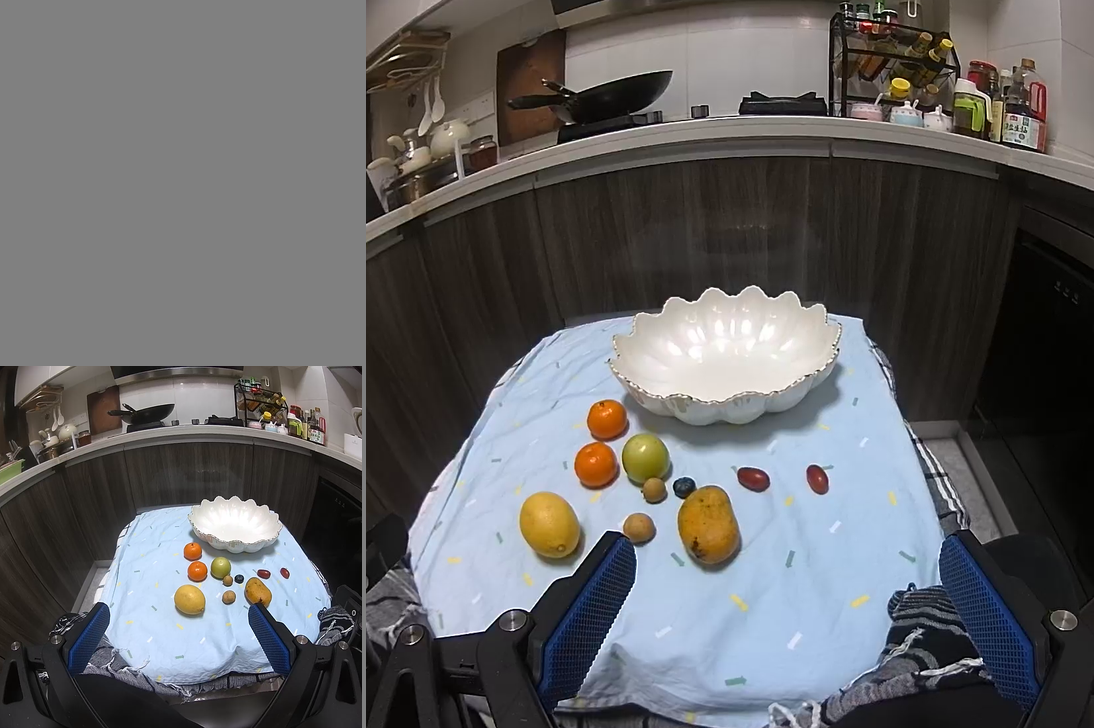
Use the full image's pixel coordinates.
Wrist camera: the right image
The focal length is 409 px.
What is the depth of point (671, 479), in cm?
39.4
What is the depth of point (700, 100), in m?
0.956
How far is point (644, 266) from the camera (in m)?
0.760
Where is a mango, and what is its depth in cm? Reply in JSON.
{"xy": [708, 523], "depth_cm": 31.2}
